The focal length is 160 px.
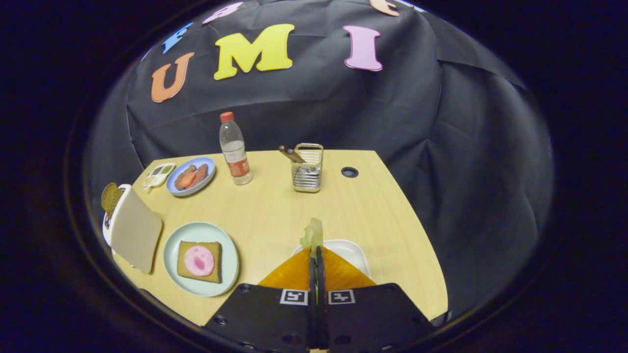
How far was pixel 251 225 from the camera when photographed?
1.052 feet

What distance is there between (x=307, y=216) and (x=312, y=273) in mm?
264

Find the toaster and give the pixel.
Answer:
[131, 226]

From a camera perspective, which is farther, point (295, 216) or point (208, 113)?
point (208, 113)

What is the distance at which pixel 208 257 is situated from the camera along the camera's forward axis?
0.214 metres

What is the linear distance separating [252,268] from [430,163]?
0.869 metres

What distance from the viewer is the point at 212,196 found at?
1.247 feet

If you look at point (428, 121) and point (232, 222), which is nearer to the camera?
point (232, 222)

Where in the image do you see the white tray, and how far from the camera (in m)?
(351, 250), 0.278 m

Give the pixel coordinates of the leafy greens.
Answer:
(313, 232)

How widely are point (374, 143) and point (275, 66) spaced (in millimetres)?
634

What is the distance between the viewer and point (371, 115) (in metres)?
0.655

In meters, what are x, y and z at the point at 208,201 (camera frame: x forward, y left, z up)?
(0.363, 0.312, -0.070)

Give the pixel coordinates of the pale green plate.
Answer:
(171, 250)

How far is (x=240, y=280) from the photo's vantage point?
0.677 ft

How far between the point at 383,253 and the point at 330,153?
44.9cm

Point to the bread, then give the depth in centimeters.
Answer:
(199, 261), 19.6 centimeters

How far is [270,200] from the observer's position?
39.0cm

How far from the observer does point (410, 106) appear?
587 mm

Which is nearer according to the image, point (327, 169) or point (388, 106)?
point (327, 169)

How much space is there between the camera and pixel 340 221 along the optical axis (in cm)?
34.6

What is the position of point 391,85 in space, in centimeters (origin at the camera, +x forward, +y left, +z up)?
(52.6, -32.8, 48.9)
